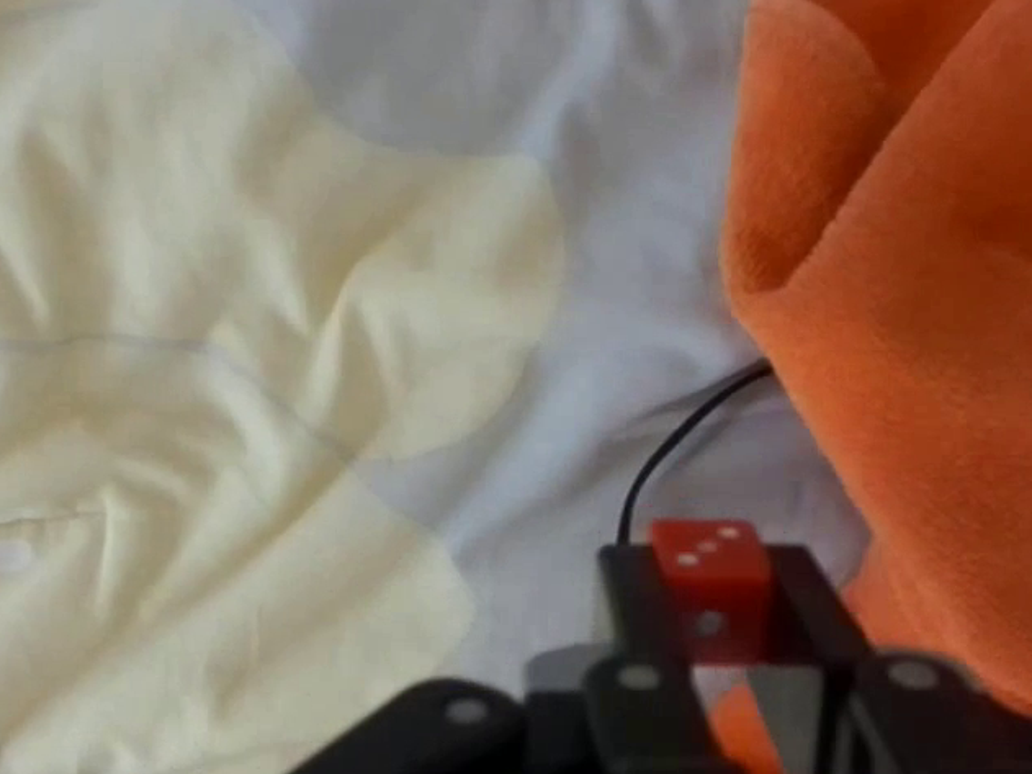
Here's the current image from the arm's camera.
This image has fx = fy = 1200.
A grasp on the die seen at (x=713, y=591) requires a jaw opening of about 1.4 centimetres.
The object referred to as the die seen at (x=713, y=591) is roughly 2.1 centimetres long.
